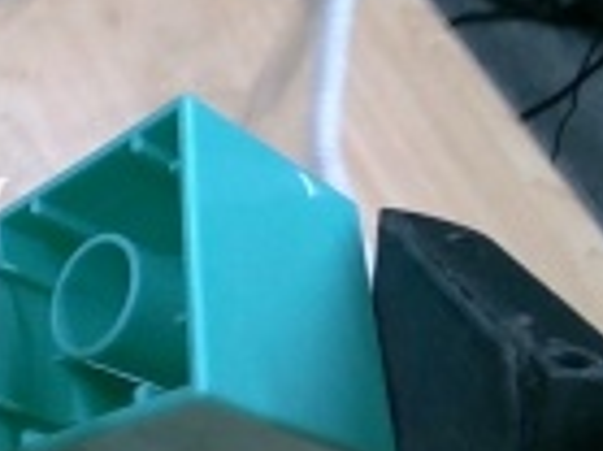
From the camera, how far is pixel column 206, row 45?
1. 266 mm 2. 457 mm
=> 2.
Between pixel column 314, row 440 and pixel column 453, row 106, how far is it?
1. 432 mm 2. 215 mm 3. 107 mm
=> 1.
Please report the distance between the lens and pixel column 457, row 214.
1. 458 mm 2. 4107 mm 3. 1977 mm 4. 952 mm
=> 1.
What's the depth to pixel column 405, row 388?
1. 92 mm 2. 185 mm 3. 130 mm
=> 1.
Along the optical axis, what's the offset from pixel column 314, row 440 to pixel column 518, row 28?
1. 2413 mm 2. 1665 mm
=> 2.
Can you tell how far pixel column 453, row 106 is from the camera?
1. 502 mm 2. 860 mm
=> 1.
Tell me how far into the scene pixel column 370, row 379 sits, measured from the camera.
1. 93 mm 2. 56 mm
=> 1.
